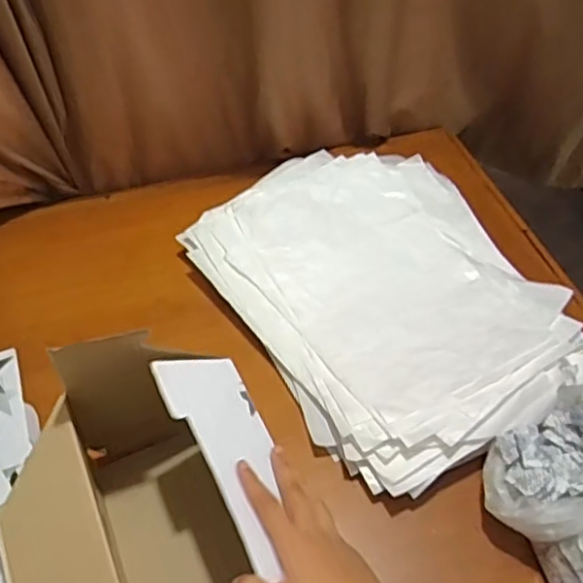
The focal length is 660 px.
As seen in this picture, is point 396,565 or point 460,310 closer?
point 396,565

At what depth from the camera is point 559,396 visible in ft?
2.06

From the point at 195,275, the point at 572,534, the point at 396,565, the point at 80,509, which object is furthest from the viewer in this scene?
the point at 195,275

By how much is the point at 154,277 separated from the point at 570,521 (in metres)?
0.53

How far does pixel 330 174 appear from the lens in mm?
851

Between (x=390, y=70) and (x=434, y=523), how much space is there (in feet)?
1.88

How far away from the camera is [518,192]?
6.750 feet

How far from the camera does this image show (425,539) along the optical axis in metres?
0.61

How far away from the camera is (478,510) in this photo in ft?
2.01

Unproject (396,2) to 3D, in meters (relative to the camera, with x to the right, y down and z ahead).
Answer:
(0.127, -0.351, 0.787)

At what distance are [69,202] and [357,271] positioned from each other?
0.41 metres

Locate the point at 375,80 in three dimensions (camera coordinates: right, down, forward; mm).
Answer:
(114, -284, 878)

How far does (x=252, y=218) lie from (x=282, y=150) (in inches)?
6.23

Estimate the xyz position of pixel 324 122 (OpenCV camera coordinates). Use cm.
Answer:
(4.8, -24.4, 94.0)

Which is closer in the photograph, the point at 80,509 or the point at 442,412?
the point at 80,509

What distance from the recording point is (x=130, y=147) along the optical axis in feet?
2.85

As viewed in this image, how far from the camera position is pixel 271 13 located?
28.27 inches

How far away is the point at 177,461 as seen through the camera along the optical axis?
63.1 cm

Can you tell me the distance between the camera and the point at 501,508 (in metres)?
0.58

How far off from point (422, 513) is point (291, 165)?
1.561 ft

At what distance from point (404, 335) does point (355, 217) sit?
172 mm

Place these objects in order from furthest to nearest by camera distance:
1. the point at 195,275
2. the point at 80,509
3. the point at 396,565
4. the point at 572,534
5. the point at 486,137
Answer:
the point at 486,137
the point at 195,275
the point at 396,565
the point at 572,534
the point at 80,509

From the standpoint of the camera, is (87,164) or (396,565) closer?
(396,565)
